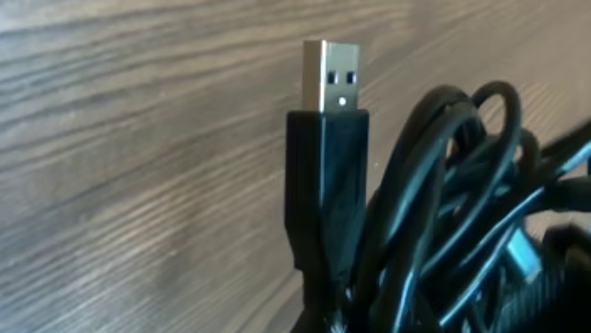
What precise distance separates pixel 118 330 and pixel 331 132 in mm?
182

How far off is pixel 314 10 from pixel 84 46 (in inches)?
5.49

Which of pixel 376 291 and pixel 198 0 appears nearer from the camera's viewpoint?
pixel 376 291

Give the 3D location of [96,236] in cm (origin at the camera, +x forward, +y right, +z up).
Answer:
(24.0, -7.9, -2.7)

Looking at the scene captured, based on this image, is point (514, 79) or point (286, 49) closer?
point (286, 49)

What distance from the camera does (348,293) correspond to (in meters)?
0.09

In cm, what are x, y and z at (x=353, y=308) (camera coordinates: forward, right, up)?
(9.0, 1.0, -2.3)

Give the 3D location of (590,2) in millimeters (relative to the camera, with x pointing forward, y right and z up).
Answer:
(712, 422, 234)

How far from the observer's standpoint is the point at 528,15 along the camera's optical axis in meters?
0.55

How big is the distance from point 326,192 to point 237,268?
19.6 centimetres

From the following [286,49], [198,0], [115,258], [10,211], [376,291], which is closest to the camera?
[376,291]

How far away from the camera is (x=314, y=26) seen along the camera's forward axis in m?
0.32

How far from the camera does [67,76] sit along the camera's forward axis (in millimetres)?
227

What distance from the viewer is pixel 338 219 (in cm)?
10.5

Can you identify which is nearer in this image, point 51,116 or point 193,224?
point 51,116

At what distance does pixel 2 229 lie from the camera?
0.706 feet

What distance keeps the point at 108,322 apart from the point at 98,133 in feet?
0.26

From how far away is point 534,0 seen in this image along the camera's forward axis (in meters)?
0.56

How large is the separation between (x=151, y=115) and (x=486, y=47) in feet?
1.12

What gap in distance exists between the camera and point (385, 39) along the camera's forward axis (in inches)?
14.66

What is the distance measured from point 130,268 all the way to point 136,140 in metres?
0.05

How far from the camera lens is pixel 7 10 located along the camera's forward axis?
0.21 m

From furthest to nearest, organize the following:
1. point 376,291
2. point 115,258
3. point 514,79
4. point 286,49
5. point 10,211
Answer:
point 514,79 → point 286,49 → point 115,258 → point 10,211 → point 376,291
